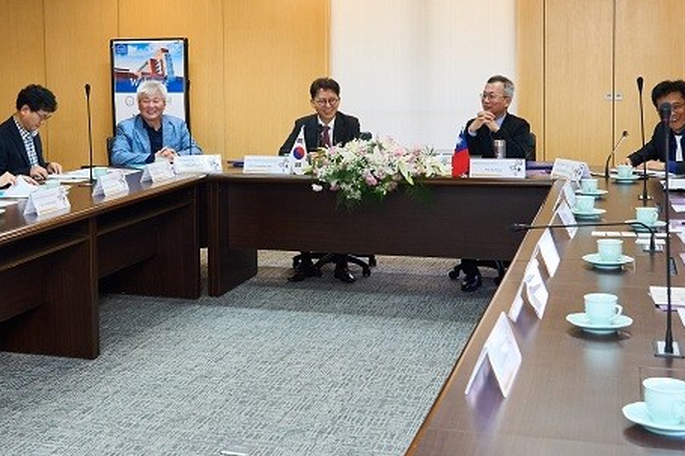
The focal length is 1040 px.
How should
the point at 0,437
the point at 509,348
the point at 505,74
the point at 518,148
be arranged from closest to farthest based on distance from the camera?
1. the point at 509,348
2. the point at 0,437
3. the point at 518,148
4. the point at 505,74

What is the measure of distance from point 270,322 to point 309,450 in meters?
1.90

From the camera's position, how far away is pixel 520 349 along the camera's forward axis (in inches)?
97.6

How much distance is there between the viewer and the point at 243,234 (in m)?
6.37

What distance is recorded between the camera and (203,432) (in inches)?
156

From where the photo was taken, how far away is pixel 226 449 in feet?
12.5

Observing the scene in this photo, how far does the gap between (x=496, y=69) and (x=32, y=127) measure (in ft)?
13.0

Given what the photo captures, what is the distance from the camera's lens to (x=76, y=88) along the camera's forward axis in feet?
30.6

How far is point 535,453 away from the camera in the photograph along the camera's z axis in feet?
6.04

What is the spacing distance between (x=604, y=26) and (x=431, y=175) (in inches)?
121

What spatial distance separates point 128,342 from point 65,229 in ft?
2.38

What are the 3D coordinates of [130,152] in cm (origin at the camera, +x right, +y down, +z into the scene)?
(-143, -50, 693)

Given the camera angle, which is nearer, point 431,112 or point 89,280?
point 89,280

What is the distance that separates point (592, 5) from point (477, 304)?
3.25 meters

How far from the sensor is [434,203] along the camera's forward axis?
19.9 feet

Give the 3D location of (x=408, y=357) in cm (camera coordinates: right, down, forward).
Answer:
(30, 60, 504)

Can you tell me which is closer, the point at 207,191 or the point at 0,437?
the point at 0,437

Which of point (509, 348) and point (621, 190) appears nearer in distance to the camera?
point (509, 348)

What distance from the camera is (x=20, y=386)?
4492 millimetres

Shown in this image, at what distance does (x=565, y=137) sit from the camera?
8519mm

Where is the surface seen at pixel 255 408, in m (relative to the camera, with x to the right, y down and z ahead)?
(-0.36, 0.73, 4.26)

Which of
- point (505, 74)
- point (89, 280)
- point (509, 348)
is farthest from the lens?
point (505, 74)

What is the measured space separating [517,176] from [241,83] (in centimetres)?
361
